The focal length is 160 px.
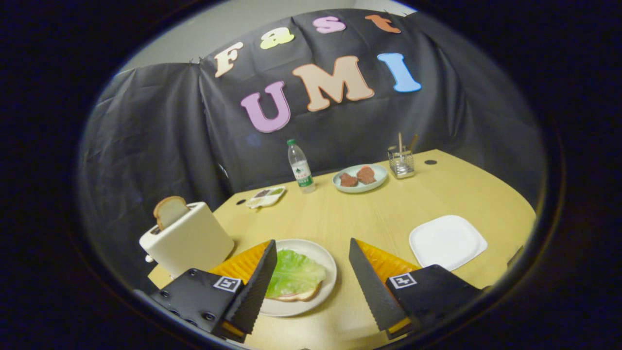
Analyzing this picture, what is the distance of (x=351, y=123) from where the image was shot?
0.781 m

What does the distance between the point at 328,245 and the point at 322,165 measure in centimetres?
64.5

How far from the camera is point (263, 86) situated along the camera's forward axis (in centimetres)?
75.7

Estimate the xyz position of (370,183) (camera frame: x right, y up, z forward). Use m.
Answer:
(0.194, -0.009, 0.547)

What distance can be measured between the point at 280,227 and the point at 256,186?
26.62 inches

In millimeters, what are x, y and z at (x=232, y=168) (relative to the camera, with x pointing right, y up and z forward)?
(-566, 101, 979)

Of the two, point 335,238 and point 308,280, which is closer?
point 308,280

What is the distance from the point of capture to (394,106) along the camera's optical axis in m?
0.686

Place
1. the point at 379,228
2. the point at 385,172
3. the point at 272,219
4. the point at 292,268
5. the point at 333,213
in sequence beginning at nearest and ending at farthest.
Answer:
the point at 292,268 < the point at 379,228 < the point at 333,213 < the point at 272,219 < the point at 385,172

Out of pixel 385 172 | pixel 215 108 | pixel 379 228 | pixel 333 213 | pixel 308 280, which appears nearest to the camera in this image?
pixel 308 280

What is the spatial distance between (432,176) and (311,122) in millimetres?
672

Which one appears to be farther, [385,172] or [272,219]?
[385,172]

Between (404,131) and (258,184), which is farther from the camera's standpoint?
(258,184)

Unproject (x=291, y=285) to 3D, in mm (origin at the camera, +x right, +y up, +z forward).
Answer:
(-39, -189, 199)

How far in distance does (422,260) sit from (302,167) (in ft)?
1.711

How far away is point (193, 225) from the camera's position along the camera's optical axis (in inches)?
10.38

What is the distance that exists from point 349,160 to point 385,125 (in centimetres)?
30.2

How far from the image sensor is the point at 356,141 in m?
0.818

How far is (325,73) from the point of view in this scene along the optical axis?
66.9cm

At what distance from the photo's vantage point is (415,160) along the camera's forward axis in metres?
0.664

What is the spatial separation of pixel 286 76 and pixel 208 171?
2.682 feet

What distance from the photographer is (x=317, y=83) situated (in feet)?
2.318

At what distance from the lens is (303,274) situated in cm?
21.7
